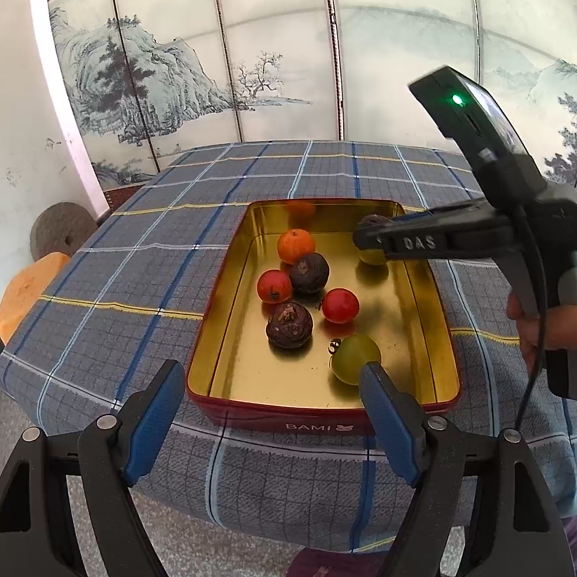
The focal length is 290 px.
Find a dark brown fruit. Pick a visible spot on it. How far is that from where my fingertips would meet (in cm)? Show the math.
Where the fingertips would meet: at (270, 362), depth ≈ 13.1 cm
Dark brown fruit: at (291, 322), depth ≈ 22.3 cm
Forward = object depth − fingertip depth = 22.3 − 13.1 = 9.2 cm
Right of the fingertips ≈ 1.7 cm
Down from the fingertips ≈ -0.7 cm
Distance = √(forward² + right² + down²) = √(9.2² + 1.7² + (-0.7)²) = 9.4 cm
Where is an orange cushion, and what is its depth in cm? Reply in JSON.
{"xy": [28, 285], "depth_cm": 65.5}
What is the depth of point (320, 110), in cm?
85.7
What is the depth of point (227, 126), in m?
1.117
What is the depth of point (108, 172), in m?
1.403
